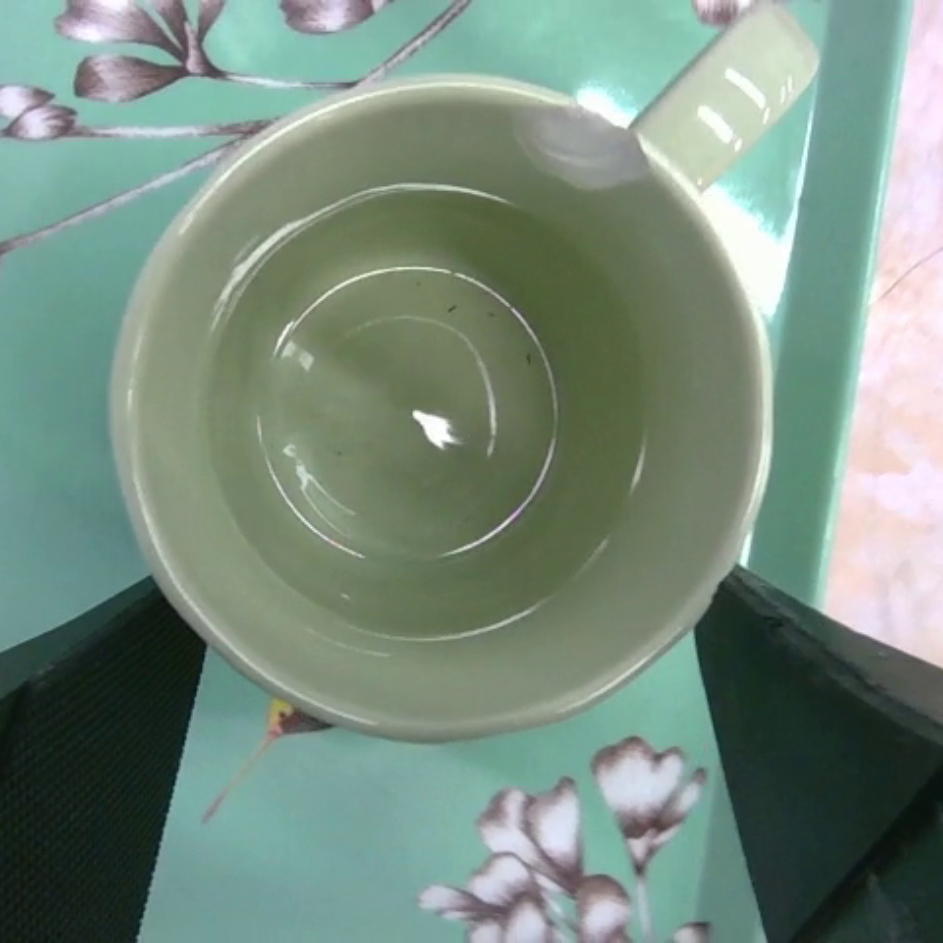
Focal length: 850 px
Any idea how wide the pale green mug near (444, 362) is? Round it.

Measured across, the pale green mug near (444, 362) comes to 9 cm.

